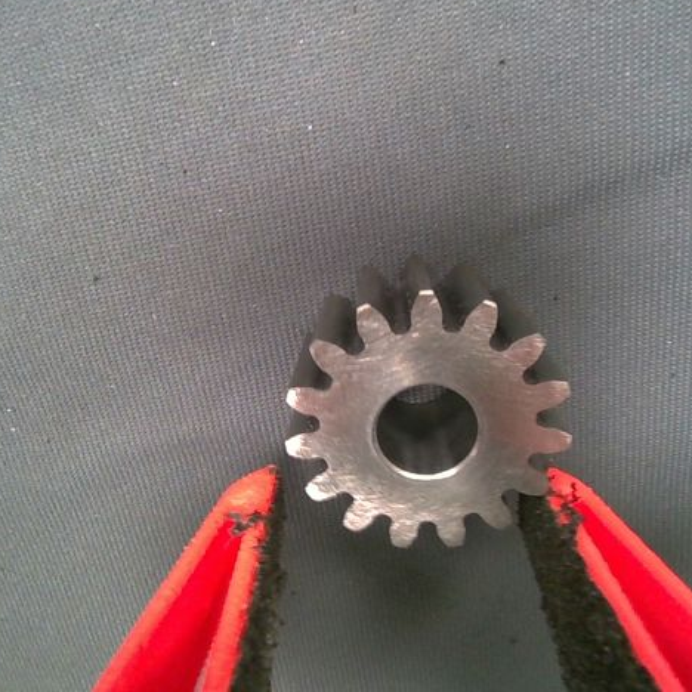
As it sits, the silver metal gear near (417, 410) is 1.0 inches tall.
